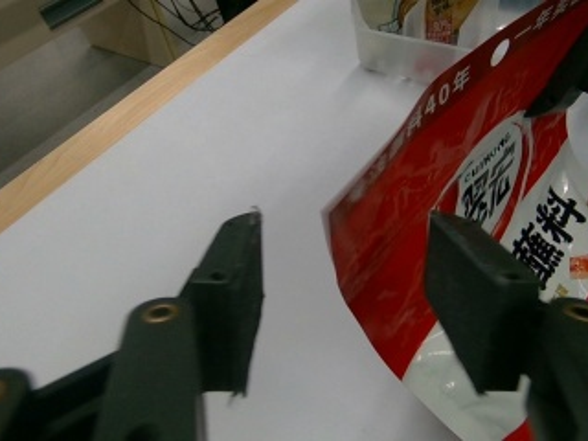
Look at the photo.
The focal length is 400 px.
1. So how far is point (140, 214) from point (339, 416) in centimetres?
22.5
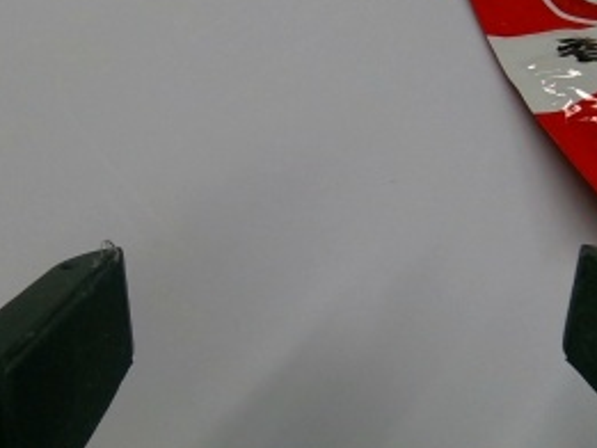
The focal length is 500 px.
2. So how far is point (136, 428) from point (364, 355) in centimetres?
6.9
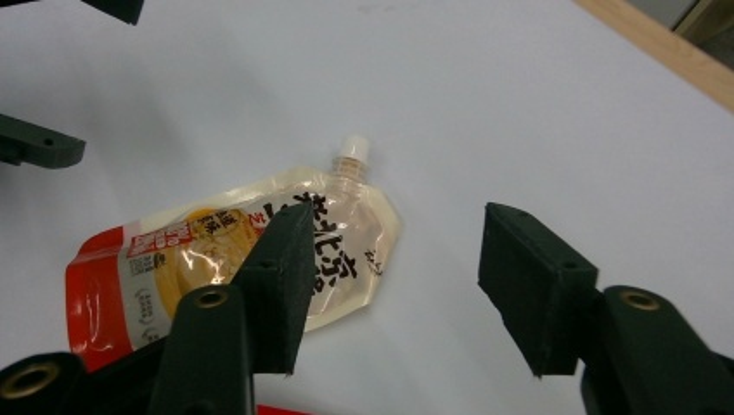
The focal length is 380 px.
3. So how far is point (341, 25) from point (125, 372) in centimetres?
30.6
